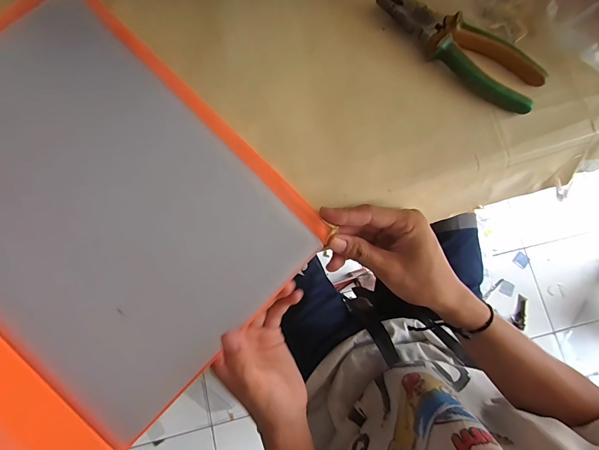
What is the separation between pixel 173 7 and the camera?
0.314 meters

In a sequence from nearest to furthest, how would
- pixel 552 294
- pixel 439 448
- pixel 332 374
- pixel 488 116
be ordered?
pixel 439 448
pixel 488 116
pixel 332 374
pixel 552 294

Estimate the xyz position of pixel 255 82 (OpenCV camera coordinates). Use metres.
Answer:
(-0.042, -0.138, 0.310)

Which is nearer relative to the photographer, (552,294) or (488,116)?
(488,116)

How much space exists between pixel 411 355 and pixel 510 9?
41.3 cm

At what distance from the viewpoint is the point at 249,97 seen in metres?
0.308

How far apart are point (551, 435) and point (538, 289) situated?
3.696ft

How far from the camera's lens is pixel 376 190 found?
29.3cm

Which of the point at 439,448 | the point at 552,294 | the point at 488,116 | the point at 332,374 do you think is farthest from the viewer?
the point at 552,294

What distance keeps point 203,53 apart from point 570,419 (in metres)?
0.482

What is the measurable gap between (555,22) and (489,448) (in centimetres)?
37.2

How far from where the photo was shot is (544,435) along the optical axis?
0.266 m

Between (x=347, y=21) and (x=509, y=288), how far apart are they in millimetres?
1167

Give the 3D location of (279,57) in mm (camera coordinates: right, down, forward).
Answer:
(-19, -165, 313)

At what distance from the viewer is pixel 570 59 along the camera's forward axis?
299mm

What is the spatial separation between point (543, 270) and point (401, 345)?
40.07 inches

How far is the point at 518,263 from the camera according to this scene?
1.177 meters

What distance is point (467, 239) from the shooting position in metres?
0.523

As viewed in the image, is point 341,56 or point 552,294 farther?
point 552,294

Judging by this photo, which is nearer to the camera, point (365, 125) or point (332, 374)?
point (365, 125)

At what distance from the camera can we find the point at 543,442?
10.33 inches

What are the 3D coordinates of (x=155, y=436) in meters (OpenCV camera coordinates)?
(-0.440, 0.647, 1.061)

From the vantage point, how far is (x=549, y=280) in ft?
3.830
